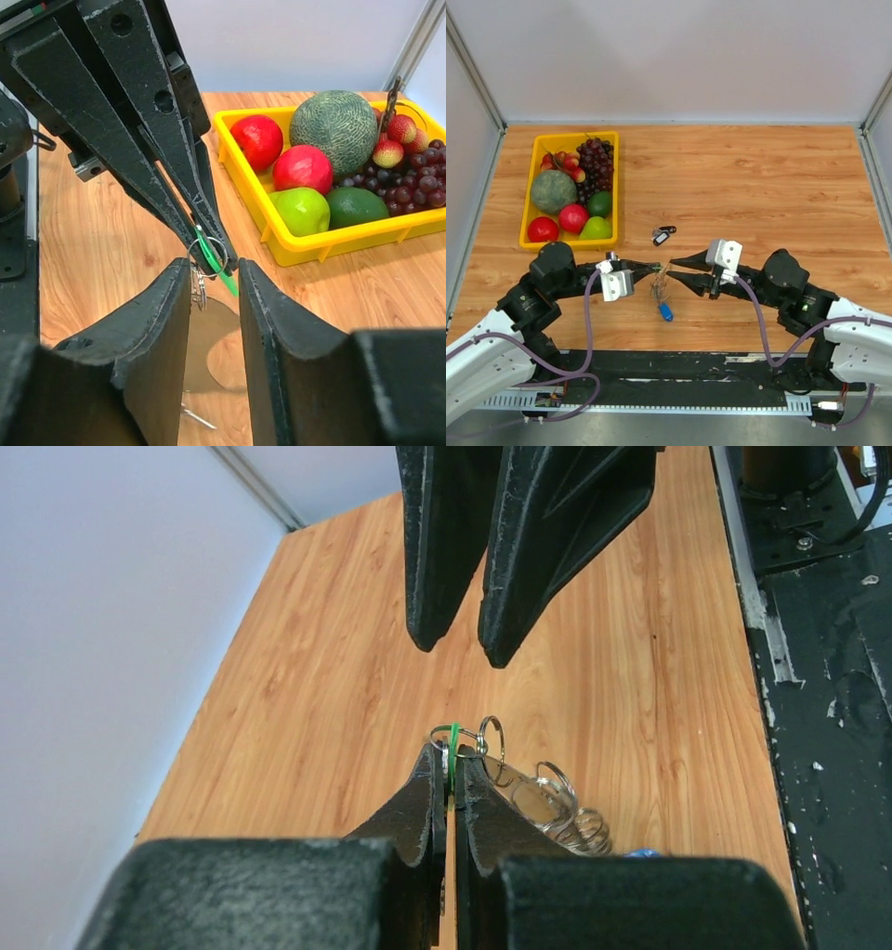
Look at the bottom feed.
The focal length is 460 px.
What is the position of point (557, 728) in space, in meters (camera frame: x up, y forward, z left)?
(-0.023, 0.385, -0.088)

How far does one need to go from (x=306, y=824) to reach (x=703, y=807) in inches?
14.20

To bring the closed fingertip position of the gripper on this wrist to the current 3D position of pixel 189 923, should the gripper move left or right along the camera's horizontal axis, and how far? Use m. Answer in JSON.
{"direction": "left", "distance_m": 0.016}

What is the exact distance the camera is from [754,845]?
0.280 m

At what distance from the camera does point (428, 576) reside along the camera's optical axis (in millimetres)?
128

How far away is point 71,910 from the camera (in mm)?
545

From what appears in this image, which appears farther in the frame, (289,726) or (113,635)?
(113,635)

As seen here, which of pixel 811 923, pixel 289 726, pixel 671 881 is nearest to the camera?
pixel 671 881

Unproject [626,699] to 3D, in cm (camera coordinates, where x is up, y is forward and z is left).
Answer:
(0.2, 37.0, -14.0)

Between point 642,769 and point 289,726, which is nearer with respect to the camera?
point 642,769

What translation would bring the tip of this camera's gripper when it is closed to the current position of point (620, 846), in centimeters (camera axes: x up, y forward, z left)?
(-8.4, 16.7, -11.7)

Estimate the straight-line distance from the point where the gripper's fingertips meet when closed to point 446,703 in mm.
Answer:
310

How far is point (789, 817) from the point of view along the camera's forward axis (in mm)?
278

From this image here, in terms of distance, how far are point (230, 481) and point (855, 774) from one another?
0.946m

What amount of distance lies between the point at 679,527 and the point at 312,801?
459 millimetres

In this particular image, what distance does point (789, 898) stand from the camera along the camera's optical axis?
0.259 metres

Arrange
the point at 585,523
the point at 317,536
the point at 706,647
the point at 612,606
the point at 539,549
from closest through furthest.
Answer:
1. the point at 539,549
2. the point at 585,523
3. the point at 706,647
4. the point at 612,606
5. the point at 317,536

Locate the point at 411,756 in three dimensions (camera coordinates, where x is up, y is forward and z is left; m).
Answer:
(-0.054, 0.445, 0.042)

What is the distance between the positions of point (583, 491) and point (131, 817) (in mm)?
713

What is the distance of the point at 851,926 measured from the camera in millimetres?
241

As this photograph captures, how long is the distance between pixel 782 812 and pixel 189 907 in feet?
1.133

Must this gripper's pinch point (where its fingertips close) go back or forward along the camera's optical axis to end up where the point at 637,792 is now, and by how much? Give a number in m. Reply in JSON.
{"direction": "forward", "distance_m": 0.180}

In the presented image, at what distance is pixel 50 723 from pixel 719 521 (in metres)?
0.772

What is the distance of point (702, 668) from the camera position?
35.3 cm

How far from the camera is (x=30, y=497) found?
55.2cm

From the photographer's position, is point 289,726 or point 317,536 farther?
point 317,536

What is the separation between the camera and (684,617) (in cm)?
38.4
